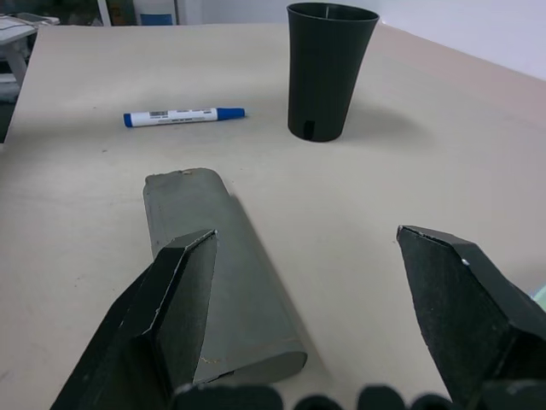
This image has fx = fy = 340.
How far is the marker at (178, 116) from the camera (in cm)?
35.1
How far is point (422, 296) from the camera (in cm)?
8.6
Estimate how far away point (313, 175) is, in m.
0.295
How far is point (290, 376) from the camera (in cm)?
16.0
